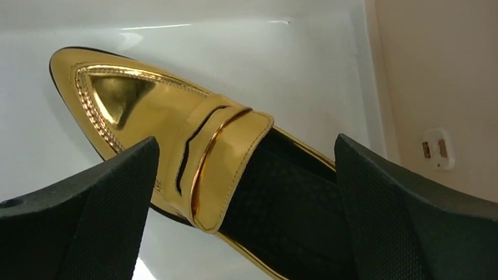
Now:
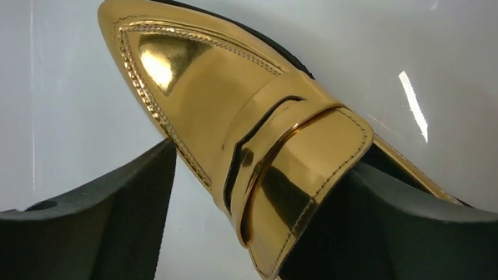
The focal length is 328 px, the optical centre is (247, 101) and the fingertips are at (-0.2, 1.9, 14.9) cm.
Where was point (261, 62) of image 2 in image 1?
[194, 90]
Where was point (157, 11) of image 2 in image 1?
[106, 57]
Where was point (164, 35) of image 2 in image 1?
[116, 75]
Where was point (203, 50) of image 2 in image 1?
[149, 86]
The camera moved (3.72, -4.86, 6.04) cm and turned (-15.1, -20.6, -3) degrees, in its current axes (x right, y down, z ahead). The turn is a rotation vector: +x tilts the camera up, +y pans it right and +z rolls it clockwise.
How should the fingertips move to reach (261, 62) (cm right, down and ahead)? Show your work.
Same point in image 1: (194, 90)
Lens distortion: small
Corrected for the turn = (194, 90) rotated by (15.1, 20.6, 3) degrees = (317, -1)
Shift in y = -1 - 62 = -63 px
Pixels from centre = -1 - 101 = -102 px
Depth = (focal length * move down - pixels from centre * move ahead) / shift = (328 * (-4.86) - (-102) * 6.04) / (-63) = (-1594.08 - (-616.08)) / (-63) = -978 / (-63) = 15.5 cm
Right of the camera = (x - centre x) * depth / focal length = (261 - 247) * 15.5 / 328 = 0.7 cm
Down from the camera = (y - centre y) * depth / focal length = (62 - 101) * 15.5 / 328 = -1.8 cm
Offset = (right, down, depth) - fingertips = (0.7, -1.8, 15.5) - (-0.2, 1.9, 14.9) = (0.9, -3.7, 0.6) cm
Would closing now pinch that exact spot? no
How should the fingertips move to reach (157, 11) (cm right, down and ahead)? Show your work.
Same point in image 1: (106, 57)
Lens distortion: small
Corrected for the turn = (106, 57) rotated by (15.1, 20.6, 3) degrees = (232, -34)
Shift in x = 232 - 157 = 75 px
Pixels from centre = 232 - 247 = -15 px
Depth = (focal length * move right - pixels from centre * move ahead) / shift = (328 * 3.72 - (-15) * 6.04) / 75 = (1220.16 - (-90.6)) / 75 = 1310.76 / 75 = 17.5 cm
Right of the camera = (x - centre x) * depth / focal length = (157 - 247) * 17.5 / 328 = -4.8 cm
Down from the camera = (y - centre y) * depth / focal length = (11 - 101) * 17.5 / 328 = -4.8 cm
Offset = (right, down, depth) - fingertips = (-4.8, -4.8, 17.5) - (-0.2, 1.9, 14.9) = (-4.6, -6.7, 2.6) cm
Would closing now pinch that exact spot? no
